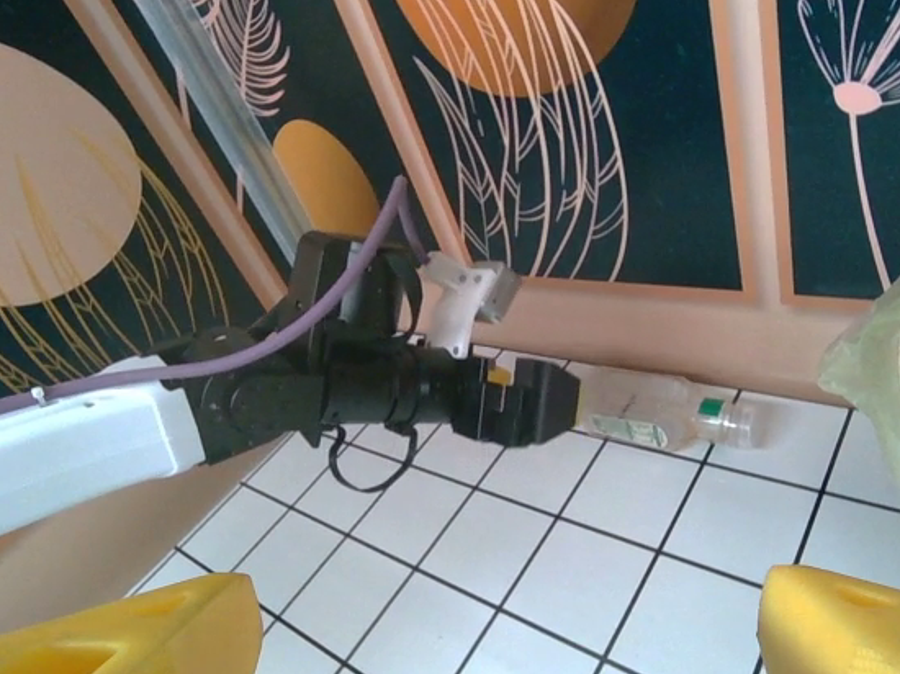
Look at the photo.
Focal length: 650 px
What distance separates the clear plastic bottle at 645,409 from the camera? ~61.9 cm
